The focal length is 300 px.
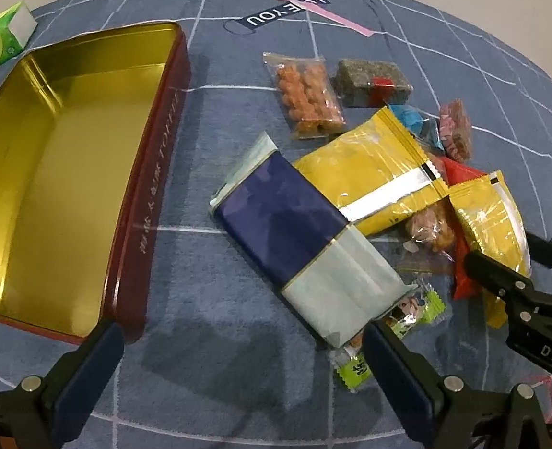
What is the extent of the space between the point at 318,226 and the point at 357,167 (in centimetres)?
4.9

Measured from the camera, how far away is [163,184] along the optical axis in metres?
0.181

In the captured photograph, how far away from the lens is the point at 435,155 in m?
0.199

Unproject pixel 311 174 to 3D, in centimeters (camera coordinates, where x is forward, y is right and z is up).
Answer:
(18.1, 2.2, 3.1)

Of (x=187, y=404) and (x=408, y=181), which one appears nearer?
(x=187, y=404)

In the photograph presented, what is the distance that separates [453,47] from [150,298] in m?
0.465

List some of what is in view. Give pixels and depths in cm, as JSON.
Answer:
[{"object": "yellow bag", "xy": [372, 175], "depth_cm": 17.2}, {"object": "navy-and-pale-blue pack", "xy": [304, 246], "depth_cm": 15.6}, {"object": "dark block", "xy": [372, 81], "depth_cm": 20.8}, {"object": "open red tin", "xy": [147, 208], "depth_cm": 15.4}, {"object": "blue grid cloth", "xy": [228, 382], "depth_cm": 14.5}, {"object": "orange-snack bag", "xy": [307, 94], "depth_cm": 21.0}]

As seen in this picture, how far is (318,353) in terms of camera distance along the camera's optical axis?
15.7 centimetres

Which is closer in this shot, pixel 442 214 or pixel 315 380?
pixel 315 380

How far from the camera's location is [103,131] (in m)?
0.198

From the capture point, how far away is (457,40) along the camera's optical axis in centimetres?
31.8

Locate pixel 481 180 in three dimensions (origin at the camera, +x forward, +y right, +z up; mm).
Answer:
(172, 148, 32)

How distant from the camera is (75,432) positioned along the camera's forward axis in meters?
0.053

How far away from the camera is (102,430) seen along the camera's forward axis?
122mm

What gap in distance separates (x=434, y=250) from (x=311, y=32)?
247mm

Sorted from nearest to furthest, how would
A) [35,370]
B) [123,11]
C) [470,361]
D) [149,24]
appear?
[35,370] → [470,361] → [149,24] → [123,11]

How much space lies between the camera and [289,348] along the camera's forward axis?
15.6cm

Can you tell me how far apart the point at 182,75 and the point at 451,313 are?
0.862 feet
